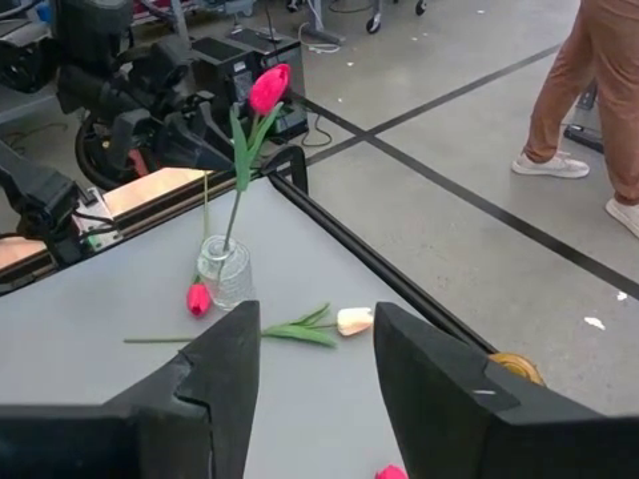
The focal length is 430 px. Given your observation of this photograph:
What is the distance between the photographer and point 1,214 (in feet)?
6.970

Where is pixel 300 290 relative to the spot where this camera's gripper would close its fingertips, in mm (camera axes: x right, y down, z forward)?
(-28, 53, 499)

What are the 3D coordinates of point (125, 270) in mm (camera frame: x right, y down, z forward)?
(-301, 49, 642)

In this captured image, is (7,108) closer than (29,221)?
No

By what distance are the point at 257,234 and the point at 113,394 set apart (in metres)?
0.314

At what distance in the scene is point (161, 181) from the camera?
80.7 centimetres

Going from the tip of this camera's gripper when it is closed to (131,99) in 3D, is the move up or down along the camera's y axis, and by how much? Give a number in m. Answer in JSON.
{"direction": "up", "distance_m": 0.162}

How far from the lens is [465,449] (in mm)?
66

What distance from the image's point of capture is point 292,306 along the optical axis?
588 mm

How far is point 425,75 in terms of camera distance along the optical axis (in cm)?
301.1

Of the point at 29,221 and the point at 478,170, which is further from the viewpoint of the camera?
the point at 478,170

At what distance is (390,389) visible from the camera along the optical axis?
9.4cm

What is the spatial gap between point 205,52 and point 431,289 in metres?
1.662

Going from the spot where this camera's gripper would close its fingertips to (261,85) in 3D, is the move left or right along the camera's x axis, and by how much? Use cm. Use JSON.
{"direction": "left", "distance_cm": 5.4}

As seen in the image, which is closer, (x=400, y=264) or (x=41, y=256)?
(x=41, y=256)

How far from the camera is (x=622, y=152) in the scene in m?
1.778

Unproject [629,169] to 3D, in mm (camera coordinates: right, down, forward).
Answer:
(1211, -275, 1803)

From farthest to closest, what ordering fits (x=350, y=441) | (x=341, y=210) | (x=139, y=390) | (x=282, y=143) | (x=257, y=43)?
1. (x=282, y=143)
2. (x=257, y=43)
3. (x=341, y=210)
4. (x=350, y=441)
5. (x=139, y=390)

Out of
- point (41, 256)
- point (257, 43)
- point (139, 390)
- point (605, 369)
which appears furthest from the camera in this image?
point (257, 43)

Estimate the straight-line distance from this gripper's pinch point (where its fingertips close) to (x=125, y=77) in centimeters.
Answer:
41.1

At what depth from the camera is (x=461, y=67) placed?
10.064 feet

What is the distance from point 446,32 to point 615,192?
2.161 metres

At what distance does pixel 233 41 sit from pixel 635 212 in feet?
6.719

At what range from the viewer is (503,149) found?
7.651ft

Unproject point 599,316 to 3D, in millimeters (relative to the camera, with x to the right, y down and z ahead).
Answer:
(967, 266, 1577)

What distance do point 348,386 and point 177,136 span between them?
33.5 centimetres

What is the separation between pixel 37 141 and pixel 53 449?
124.70 inches
